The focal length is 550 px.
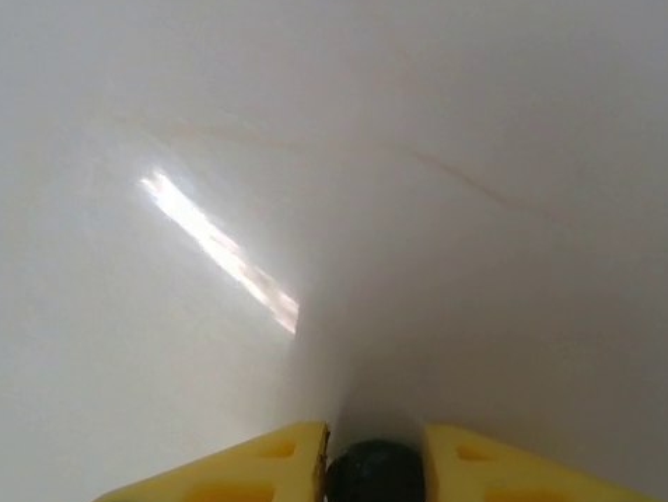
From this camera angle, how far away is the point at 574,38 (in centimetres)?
7.1

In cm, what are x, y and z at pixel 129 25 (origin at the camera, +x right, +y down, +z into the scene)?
(-3.2, -3.5, 8.8)

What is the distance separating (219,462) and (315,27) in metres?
0.06

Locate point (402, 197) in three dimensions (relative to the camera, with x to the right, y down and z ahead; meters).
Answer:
(0.010, -0.008, 0.083)

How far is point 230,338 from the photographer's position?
0.10 m

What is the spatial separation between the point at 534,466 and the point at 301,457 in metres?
0.03

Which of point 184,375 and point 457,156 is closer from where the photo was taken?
point 457,156

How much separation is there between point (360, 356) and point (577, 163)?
45 millimetres

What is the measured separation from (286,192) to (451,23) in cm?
3.5

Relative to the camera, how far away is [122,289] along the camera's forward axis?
100mm

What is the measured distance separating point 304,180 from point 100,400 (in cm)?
6.1

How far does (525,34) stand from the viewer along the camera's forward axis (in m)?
0.07

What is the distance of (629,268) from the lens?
0.08 metres

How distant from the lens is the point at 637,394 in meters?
0.08

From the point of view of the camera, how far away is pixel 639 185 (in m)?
0.07

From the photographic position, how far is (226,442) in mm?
103

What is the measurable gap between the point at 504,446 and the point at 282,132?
58 mm

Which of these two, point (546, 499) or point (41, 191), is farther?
point (41, 191)

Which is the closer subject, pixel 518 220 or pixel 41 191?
pixel 518 220

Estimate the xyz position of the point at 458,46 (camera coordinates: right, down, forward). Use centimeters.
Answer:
(1.7, -2.9, 7.6)

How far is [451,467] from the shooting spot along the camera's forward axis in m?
0.07
